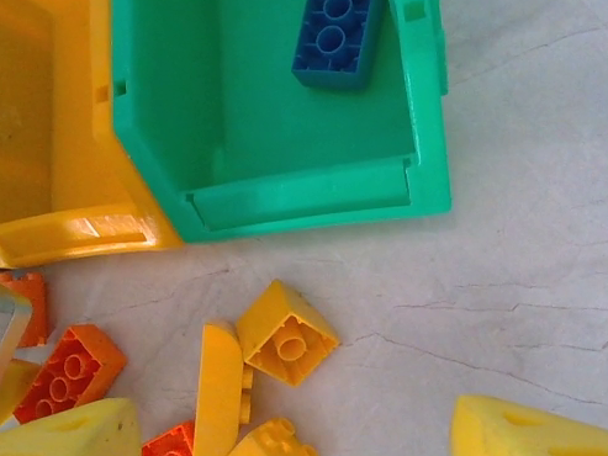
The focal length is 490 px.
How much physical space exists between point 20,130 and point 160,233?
0.413ft

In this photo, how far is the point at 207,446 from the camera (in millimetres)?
209

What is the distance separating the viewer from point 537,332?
0.201 m

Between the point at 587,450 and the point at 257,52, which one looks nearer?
the point at 587,450

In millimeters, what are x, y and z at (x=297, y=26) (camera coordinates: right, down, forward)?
(-3, -104, 251)

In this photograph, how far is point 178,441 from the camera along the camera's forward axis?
23.8 cm

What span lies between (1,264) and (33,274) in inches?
0.94

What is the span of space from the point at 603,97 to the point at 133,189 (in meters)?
0.200

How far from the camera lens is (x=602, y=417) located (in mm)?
190

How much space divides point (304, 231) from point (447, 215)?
0.068 meters

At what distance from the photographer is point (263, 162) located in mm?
247

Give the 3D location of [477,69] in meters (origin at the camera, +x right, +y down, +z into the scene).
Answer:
(0.078, -0.071, 0.222)

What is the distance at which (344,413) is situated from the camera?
0.732 ft

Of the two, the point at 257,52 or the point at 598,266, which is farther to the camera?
the point at 257,52

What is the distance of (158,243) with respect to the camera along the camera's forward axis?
0.744ft

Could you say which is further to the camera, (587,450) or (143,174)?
(143,174)

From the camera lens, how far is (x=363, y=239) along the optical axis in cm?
23.0
